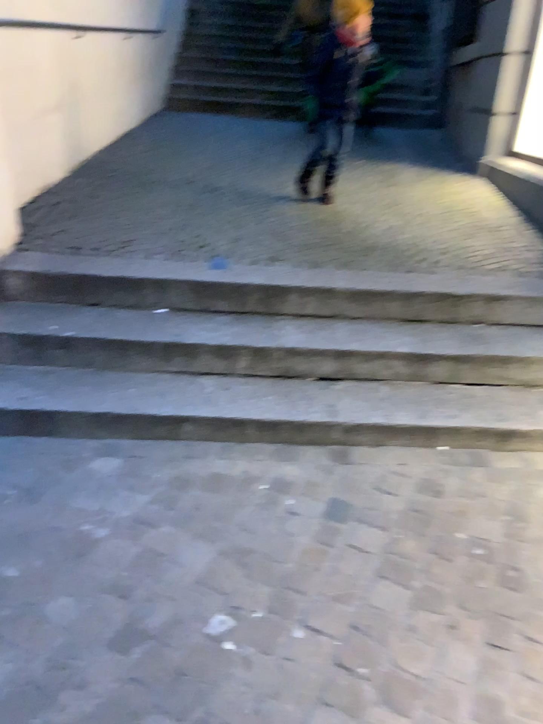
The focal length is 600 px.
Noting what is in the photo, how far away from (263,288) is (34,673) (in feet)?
5.41

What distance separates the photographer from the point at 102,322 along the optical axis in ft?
7.60

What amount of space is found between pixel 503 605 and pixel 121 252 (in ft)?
6.84

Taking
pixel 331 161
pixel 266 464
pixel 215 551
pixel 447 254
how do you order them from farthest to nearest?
pixel 331 161 > pixel 447 254 > pixel 266 464 > pixel 215 551

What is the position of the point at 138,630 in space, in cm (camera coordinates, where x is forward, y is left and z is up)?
(142, 31, -65)

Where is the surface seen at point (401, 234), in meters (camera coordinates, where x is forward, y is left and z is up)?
(3.28, -0.71, 0.65)

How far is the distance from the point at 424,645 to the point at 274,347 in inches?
48.1

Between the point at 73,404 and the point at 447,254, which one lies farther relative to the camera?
the point at 447,254

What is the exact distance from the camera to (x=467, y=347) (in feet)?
7.86

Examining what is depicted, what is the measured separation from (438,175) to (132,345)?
127 inches

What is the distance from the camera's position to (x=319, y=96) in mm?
3637

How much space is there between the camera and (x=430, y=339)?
7.97 ft

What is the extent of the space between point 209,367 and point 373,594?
3.55ft

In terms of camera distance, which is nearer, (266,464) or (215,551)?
(215,551)

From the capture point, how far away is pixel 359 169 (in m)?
4.68

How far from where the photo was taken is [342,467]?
204cm

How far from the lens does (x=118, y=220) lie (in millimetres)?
3170

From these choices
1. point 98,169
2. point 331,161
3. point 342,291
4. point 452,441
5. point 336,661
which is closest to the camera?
point 336,661

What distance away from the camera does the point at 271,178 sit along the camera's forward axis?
4332 mm

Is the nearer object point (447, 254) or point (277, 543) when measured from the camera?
point (277, 543)

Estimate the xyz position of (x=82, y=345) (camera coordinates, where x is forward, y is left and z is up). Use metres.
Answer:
(2.32, 0.73, 0.03)

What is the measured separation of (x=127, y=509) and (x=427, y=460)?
1.02 m

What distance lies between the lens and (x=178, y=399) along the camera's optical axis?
7.11 feet
